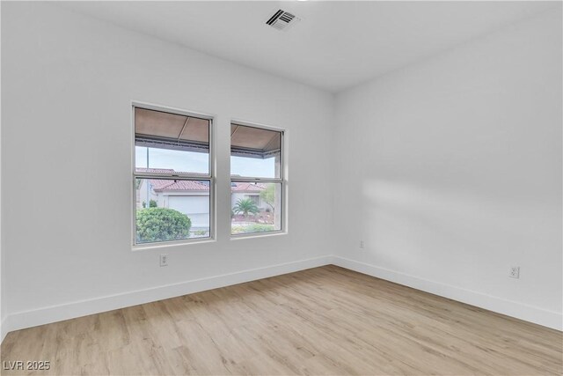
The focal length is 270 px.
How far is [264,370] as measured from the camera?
1.85 metres

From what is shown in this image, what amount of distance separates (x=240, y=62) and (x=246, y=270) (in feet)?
8.99

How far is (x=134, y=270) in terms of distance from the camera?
286 centimetres

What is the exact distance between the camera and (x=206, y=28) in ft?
9.33

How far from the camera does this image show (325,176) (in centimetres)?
459

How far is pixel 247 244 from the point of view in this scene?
367 centimetres

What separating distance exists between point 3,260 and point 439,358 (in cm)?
352

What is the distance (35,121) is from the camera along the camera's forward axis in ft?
7.93

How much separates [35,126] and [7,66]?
0.52m

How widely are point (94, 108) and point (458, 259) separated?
4.17 meters

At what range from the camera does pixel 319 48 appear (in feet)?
10.6

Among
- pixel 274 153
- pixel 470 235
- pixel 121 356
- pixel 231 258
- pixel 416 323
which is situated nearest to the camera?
pixel 121 356

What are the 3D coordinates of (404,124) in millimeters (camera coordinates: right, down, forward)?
(1645, -849, 3656)

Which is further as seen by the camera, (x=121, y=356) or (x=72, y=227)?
(x=72, y=227)

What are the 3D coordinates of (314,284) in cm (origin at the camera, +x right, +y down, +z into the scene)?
(43, 126, 356)

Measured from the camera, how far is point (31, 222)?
2.39 meters

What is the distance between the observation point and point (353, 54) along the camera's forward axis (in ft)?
10.9

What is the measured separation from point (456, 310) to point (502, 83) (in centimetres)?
238

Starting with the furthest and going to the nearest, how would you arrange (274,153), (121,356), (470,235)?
(274,153) > (470,235) > (121,356)

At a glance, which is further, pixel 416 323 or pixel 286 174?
pixel 286 174

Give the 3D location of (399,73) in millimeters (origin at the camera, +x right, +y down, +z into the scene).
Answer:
(1606, -1552, 3701)

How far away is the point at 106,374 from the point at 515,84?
4.23 meters

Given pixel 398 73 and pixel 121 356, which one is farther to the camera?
pixel 398 73
